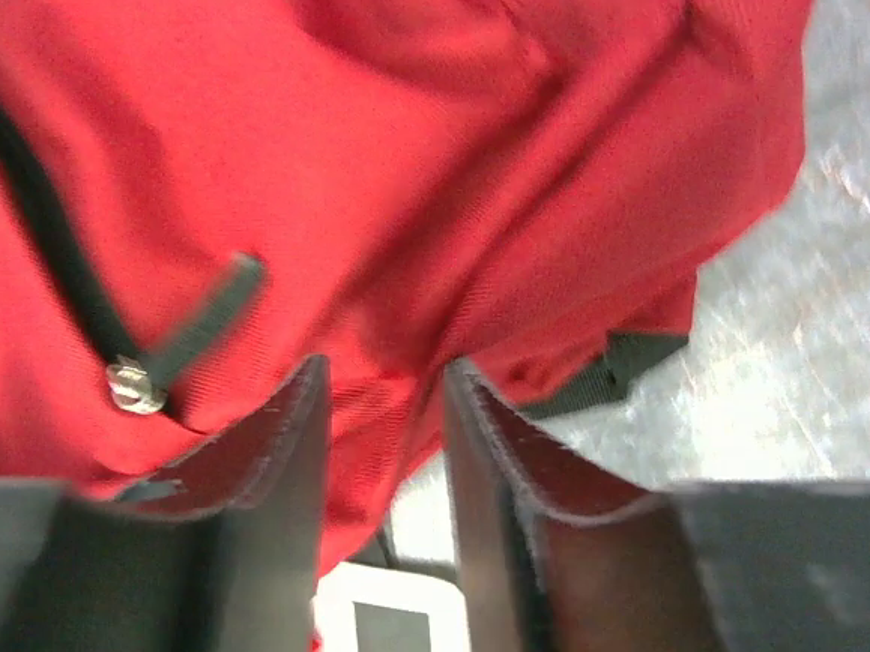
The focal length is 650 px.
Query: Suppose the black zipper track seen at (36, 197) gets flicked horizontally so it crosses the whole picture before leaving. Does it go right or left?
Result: right
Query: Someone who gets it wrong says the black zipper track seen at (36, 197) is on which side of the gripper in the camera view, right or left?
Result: right
